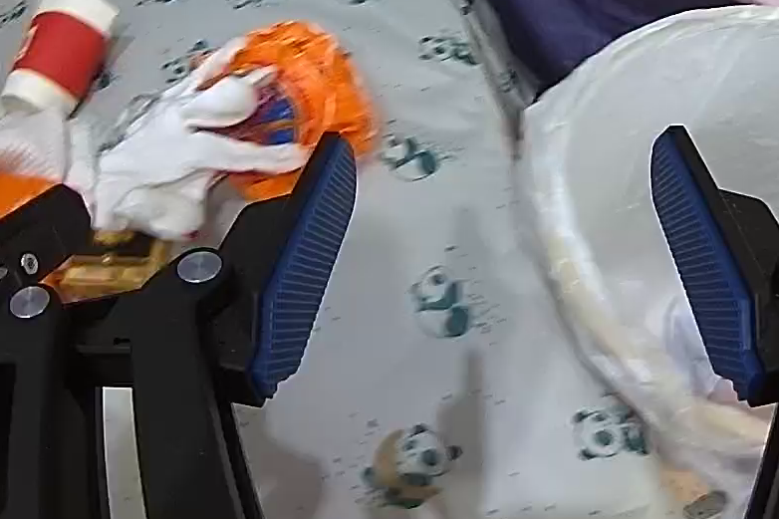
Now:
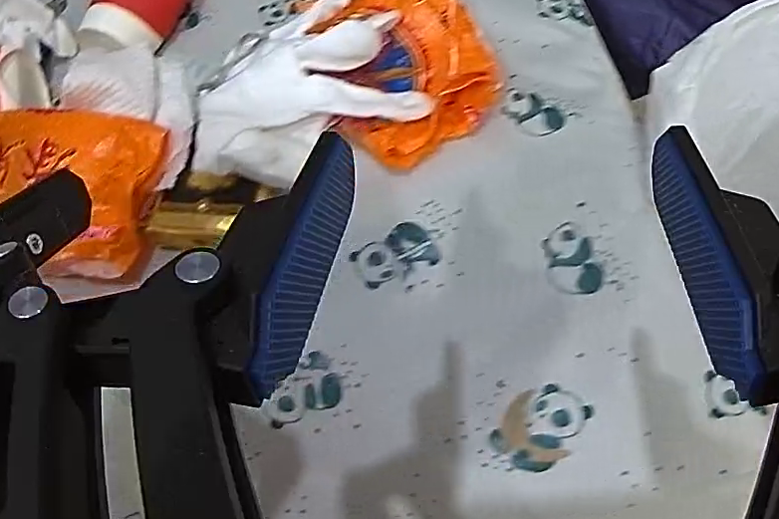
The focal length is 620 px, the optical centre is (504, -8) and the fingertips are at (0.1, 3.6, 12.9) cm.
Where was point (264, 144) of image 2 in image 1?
[152, 200]
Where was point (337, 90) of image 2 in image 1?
[218, 146]
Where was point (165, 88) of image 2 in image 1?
[75, 149]
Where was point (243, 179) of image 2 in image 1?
[140, 233]
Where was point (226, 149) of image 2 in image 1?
[119, 207]
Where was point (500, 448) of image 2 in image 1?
[373, 485]
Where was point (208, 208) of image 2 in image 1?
[112, 261]
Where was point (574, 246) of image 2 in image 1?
[442, 290]
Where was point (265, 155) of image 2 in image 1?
[153, 211]
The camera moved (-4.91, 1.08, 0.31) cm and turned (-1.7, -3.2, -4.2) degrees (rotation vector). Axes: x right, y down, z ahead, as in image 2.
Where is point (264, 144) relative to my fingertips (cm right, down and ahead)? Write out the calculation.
Match in image 1: (152, 200)
Lens distortion: too large to triangulate
Estimated depth ≈ 23.8 cm
Right of the camera ≈ -10.0 cm
Down from the camera ≈ 6.3 cm
Offset = (right, down, depth) - fingertips = (-10.0, 6.3, 23.8) - (0.1, 3.6, 12.9) = (-10.1, 2.7, 10.9) cm
If I closed now, would that point be between the fingertips? no
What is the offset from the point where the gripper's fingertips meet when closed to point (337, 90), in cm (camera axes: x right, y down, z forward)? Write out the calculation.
Match in image 1: (218, 146)
Lens distortion: too large to triangulate
Estimated depth ≈ 26.9 cm
Right of the camera ≈ -7.5 cm
Down from the camera ≈ 4.4 cm
Offset = (right, down, depth) - fingertips = (-7.5, 4.4, 26.9) - (0.1, 3.6, 12.9) = (-7.6, 0.8, 14.0) cm
If I closed now, would that point be between the fingertips? no
